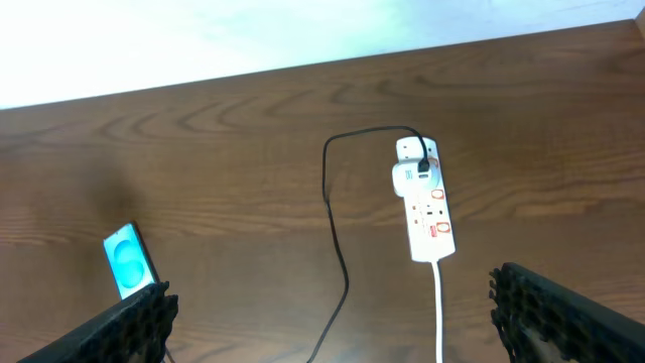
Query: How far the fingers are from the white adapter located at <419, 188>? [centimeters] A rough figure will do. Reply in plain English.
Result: About 43 centimetres straight-line.
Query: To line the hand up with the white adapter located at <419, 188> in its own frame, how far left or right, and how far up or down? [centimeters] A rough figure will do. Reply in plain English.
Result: You'd move 15 centimetres right and 15 centimetres down.
